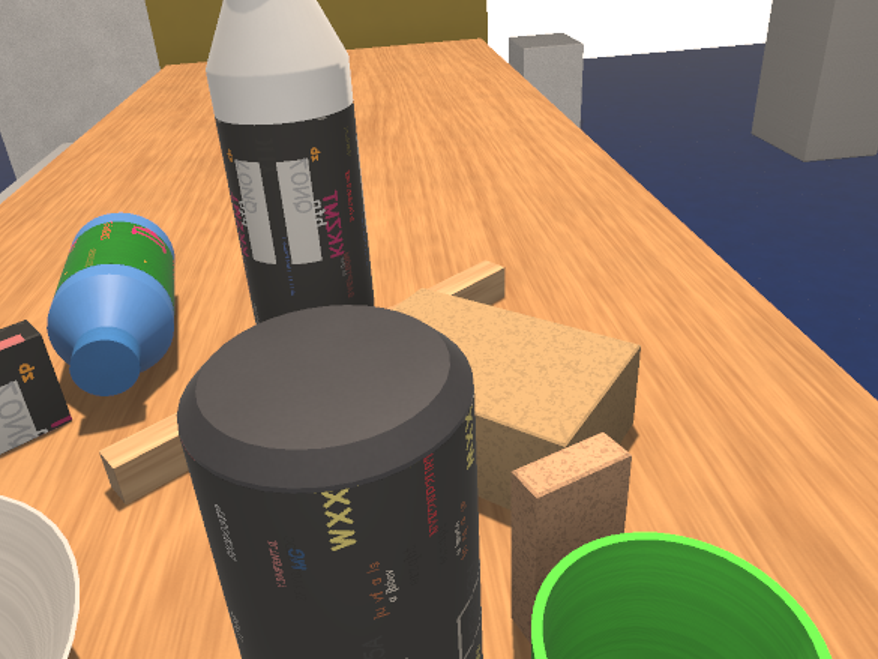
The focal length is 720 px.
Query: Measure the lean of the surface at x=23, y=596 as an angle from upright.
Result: 37°.
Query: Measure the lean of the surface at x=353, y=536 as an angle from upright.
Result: 0°.
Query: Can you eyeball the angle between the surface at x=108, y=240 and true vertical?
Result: 86°.
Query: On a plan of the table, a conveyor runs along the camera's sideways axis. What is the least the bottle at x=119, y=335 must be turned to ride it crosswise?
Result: 16°.
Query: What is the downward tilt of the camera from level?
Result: 31°.
